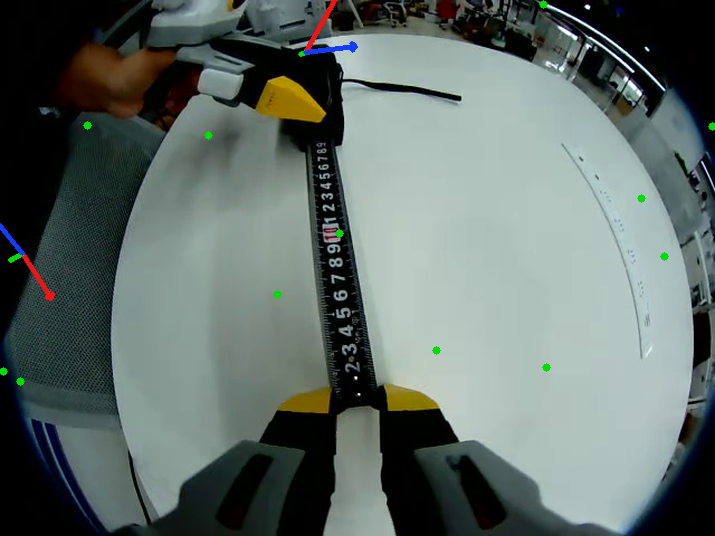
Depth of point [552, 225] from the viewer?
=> about 6.1 inches
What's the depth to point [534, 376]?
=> about 4.7 inches
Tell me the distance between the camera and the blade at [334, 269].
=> about 5.0 inches
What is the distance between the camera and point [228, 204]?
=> about 6.7 inches
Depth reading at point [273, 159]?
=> about 7.2 inches
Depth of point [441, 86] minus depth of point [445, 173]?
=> about 2.0 inches
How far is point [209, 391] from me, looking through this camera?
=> about 4.9 inches
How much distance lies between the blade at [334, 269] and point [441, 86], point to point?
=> about 11.4 inches
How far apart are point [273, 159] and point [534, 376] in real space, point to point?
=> about 10.7 inches
